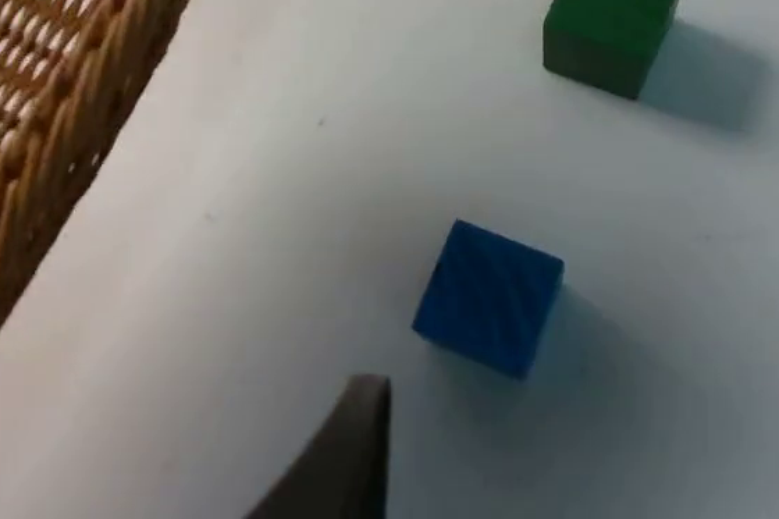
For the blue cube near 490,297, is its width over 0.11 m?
No.

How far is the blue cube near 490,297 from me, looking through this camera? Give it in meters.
Approx. 0.353 m.

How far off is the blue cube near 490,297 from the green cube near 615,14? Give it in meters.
Approx. 0.144 m.

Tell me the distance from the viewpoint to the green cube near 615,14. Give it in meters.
Approx. 0.389 m.

